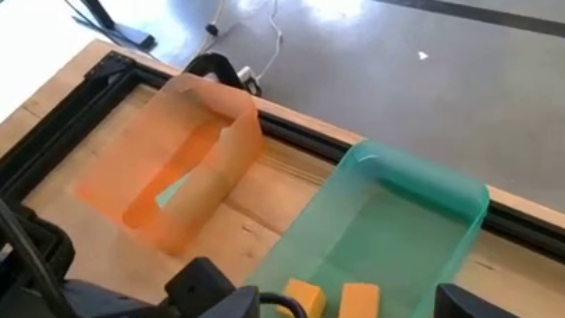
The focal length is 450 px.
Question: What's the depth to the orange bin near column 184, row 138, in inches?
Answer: Depth: 22.3in.

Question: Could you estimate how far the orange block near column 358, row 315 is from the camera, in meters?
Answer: Somewhere near 0.376m.

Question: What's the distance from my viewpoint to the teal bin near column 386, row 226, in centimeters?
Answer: I'd say 42.7cm.

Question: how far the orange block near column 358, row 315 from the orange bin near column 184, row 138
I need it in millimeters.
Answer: They're about 331mm apart.

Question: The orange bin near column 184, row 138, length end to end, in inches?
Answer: It comes to about 8.0in.

